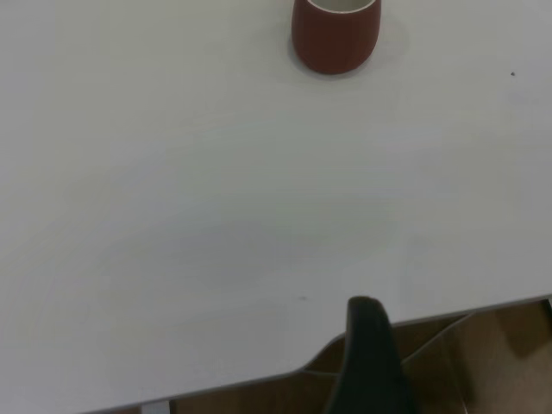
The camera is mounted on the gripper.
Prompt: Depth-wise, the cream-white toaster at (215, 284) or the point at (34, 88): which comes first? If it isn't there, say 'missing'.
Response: missing

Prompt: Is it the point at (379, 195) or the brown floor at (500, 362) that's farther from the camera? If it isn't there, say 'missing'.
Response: the brown floor at (500, 362)

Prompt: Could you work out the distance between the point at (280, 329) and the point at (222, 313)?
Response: 5.4 centimeters

